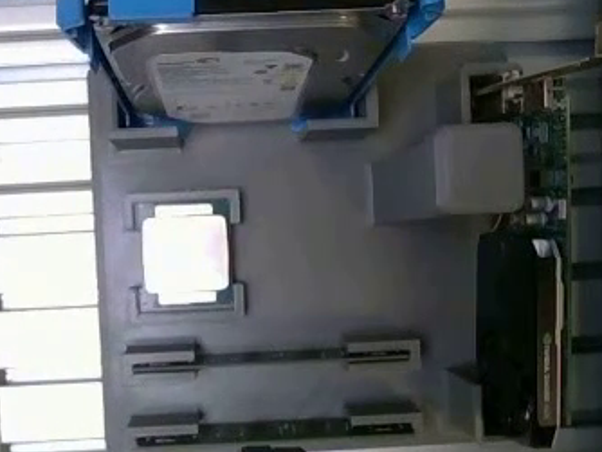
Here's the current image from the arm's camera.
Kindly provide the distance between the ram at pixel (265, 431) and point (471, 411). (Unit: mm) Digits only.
101
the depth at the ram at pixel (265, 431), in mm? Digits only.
361
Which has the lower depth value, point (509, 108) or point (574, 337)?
point (509, 108)
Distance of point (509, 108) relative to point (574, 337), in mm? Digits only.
136
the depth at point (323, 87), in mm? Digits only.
302
